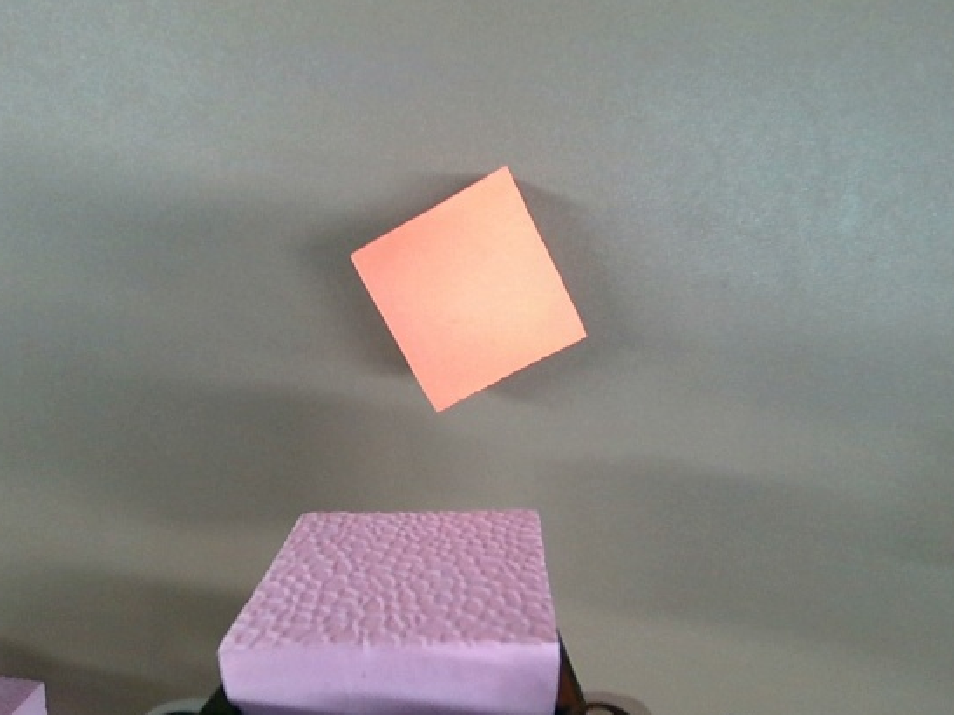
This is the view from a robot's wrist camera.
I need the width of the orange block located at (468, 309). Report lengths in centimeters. around 5.8 cm
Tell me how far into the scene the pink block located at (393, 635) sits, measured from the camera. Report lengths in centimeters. around 12.3 cm
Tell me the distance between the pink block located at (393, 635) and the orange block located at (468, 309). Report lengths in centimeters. around 12.9 cm
